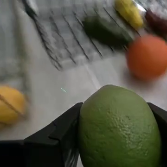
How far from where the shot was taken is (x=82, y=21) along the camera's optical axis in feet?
1.156

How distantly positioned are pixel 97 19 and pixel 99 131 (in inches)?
11.93

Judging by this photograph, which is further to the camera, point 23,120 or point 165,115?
point 23,120

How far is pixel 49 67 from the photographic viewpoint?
11.68 inches

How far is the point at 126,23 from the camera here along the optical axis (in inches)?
15.04

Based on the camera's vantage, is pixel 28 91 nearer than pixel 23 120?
No

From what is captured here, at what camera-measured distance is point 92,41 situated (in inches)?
13.43

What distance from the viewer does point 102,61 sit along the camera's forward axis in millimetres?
304

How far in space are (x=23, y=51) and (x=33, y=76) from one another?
74mm

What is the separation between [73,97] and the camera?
0.254 m

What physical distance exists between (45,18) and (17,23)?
0.224ft

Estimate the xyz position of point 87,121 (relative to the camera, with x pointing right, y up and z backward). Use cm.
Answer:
(0.2, -2.0, -8.0)

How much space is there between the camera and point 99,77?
279 millimetres

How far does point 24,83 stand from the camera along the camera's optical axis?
27.4 centimetres

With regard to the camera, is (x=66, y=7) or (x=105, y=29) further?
(x=66, y=7)

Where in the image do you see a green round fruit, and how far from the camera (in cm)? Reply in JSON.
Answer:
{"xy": [119, 127], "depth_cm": 7.3}

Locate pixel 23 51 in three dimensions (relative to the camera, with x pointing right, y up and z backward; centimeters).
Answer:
(-12.1, 6.6, -32.3)

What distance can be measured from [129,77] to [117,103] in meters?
0.209
